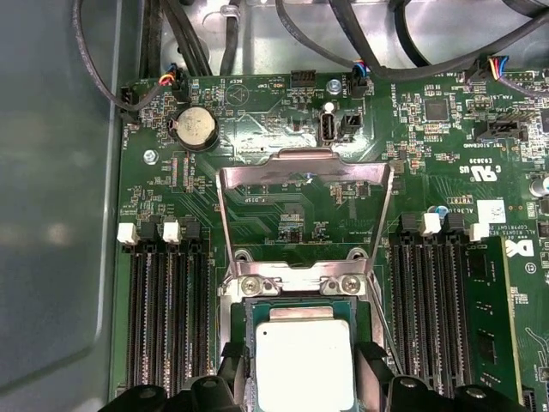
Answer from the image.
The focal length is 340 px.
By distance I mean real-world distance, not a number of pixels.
Q1. How far is the spot at x=50, y=43 away from the spot at x=96, y=46? Tell me briefly.
A1. approx 33 millimetres

Q2. Camera distance of the spot at x=50, y=43? Tell me briefly.
A2. 127 millimetres, roughly.

Q3. Give the depth of the spot at x=96, y=46 relative to the camera. Answer in a sentence.
A3. I'd estimate 157 millimetres.

Q4. Using depth, how far is the spot at x=334, y=356 from the spot at x=418, y=255? Tell me briefly.
A4. ~61 millimetres

Q5. Estimate the distance that separates the spot at x=521, y=318 and the spot at x=39, y=51. Tell me briefly.
A5. 230 millimetres

Q6. I'm trying to tell which is farther from the camera, the spot at x=96, y=85 or the spot at x=39, y=51. Answer in a sentence.
A6. I'd go with the spot at x=96, y=85.

Q7. What's the depth of the spot at x=521, y=318 in this frame? Tell me briefly.
A7. Roughly 157 millimetres from the viewpoint.

Q8. How far does the spot at x=418, y=255 lie from the point of view of this shot? Tell me briefly.
A8. Roughly 159 millimetres.

